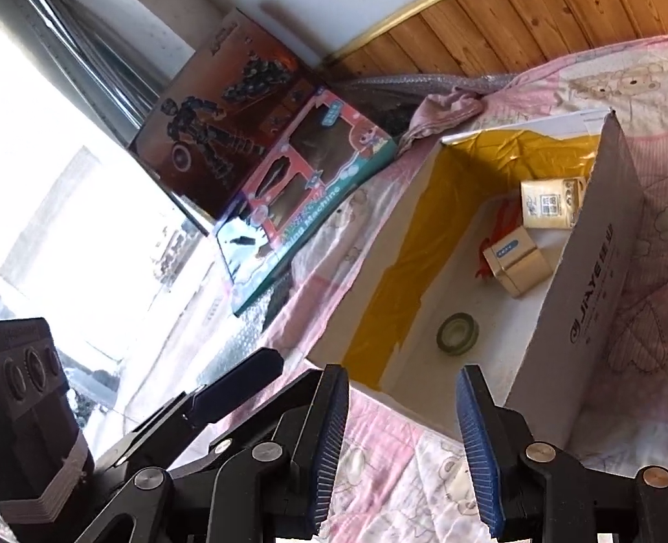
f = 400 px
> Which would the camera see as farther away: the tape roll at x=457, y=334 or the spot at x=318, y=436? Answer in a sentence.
Of the tape roll at x=457, y=334 and the spot at x=318, y=436, the one with the larger depth is the tape roll at x=457, y=334.
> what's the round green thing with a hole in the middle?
a roll of tape
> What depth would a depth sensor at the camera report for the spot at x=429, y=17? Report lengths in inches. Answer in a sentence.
Seen from the camera, the spot at x=429, y=17 lies at a depth of 25.4 inches.
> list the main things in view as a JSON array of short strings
["open cardboard box", "green ring-shaped roll", "two small tan boxes", "red stringy item", "toy box with robot picture", "pink and teal toy box", "patterned bedding", "wood paneling", "window", "black gripper"]
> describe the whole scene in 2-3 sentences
A black gripper is pointed at an open carton sitting on patterned bedding, with a few small items inside the carton. Two colourful toy packages lean near a bright window behind it. Wood paneling runs along the wall at the top.
